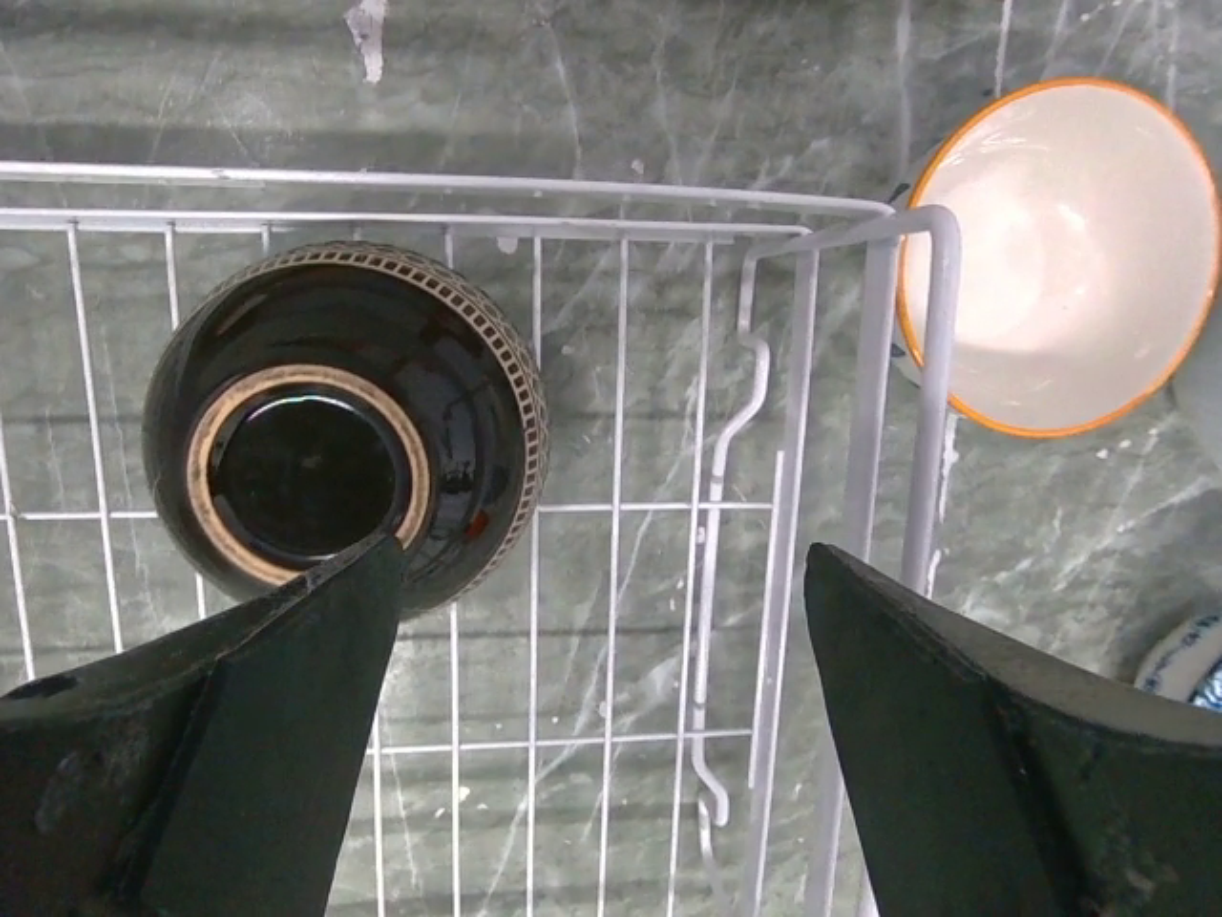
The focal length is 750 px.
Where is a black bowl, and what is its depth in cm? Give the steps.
Pixel: (346, 396)
Opposite edges: (146, 412), (544, 433)
Span in pixels = √((544 − 146)² + (433 − 412)²) = 399 px
True span ≈ 9.4 cm
Depth = focal length × true span / span in pixels = 750 × 9.4 / 399 = 17.7 cm
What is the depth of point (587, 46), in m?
0.256
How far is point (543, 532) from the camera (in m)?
0.288
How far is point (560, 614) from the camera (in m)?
0.295
